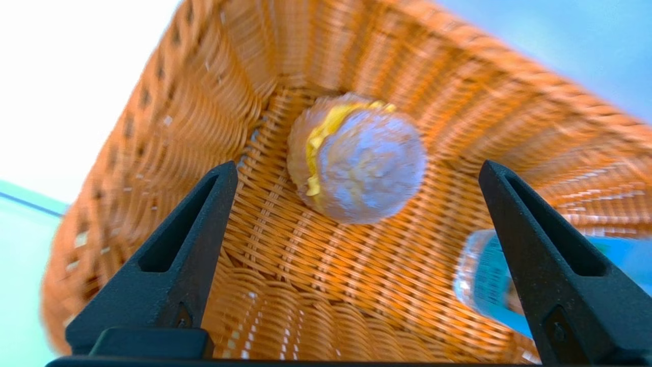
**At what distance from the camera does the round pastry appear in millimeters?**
157 mm.

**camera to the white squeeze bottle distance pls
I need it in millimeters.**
195 mm.

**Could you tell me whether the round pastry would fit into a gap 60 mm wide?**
No.

